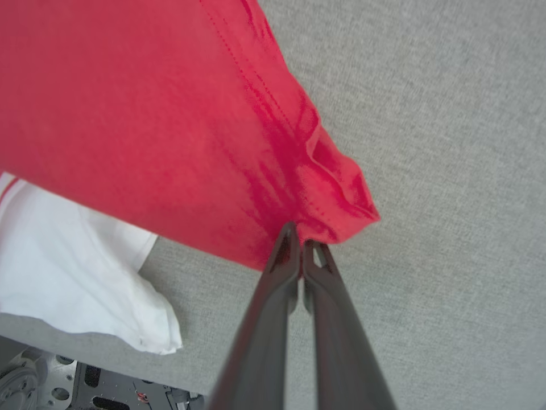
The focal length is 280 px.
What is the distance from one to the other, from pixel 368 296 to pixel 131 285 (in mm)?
125

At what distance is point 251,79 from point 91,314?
146mm

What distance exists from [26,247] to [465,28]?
23.8cm

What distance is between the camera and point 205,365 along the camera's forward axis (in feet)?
0.560

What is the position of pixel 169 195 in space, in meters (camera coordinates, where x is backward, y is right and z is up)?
(-0.141, -0.051, 0.005)

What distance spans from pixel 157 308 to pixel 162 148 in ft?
0.265

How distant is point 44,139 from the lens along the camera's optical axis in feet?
0.432

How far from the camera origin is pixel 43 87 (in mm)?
125

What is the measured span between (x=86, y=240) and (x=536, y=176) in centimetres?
23.5

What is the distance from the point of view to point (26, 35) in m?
0.119

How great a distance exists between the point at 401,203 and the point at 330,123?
0.055 metres

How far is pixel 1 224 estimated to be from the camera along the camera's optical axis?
0.139m

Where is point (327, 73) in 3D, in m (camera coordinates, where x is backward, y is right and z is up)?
(-0.126, 0.025, 0.060)

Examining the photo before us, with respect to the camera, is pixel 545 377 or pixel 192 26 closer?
pixel 192 26

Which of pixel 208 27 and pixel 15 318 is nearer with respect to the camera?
pixel 208 27

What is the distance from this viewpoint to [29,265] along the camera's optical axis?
0.478 ft

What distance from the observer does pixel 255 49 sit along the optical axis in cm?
12.2

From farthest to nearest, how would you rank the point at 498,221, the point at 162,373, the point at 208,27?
1. the point at 162,373
2. the point at 498,221
3. the point at 208,27

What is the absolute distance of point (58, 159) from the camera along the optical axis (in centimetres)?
13.4

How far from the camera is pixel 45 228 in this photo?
0.141 meters

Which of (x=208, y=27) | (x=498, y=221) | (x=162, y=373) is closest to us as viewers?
(x=208, y=27)

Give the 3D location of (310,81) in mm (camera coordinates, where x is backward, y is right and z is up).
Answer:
(-127, 17, 56)

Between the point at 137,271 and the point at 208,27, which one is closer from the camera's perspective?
the point at 208,27
